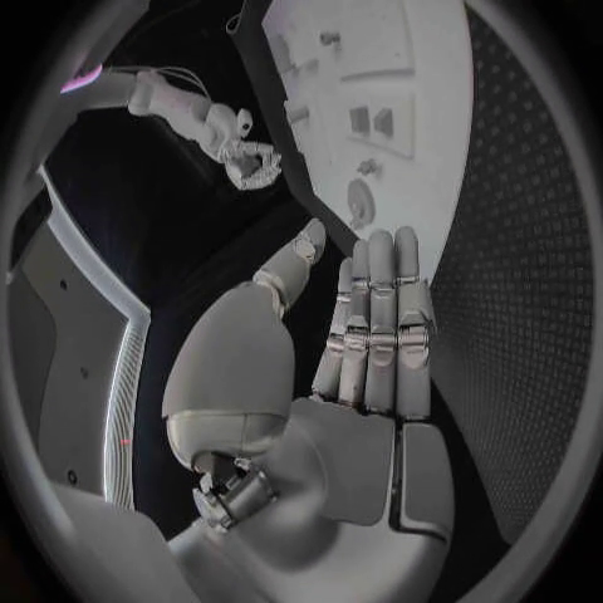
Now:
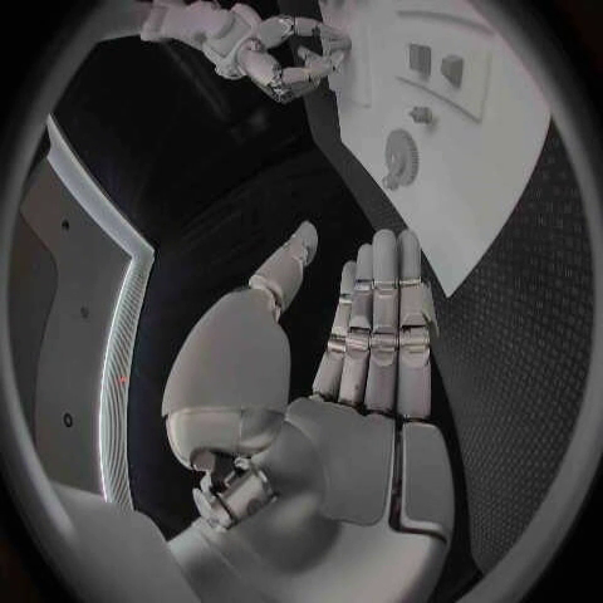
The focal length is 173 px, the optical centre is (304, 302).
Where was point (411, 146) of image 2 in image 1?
[366, 191]
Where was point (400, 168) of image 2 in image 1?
[361, 212]
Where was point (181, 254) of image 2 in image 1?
[177, 314]
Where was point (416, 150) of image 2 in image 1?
[370, 194]
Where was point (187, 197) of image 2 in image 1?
[180, 259]
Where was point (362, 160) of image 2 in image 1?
[333, 208]
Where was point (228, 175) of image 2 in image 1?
[216, 234]
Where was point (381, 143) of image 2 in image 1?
[344, 192]
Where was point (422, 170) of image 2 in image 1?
[378, 209]
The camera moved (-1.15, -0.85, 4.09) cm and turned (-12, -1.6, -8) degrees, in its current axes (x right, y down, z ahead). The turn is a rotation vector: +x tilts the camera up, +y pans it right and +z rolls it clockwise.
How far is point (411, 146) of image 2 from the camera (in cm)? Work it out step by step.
In image 1: (366, 191)
Lens distortion: too large to triangulate
Depth: about 15.0 cm
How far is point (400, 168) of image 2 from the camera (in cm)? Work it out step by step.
In image 1: (361, 212)
Lens distortion: too large to triangulate
Depth: about 17.8 cm
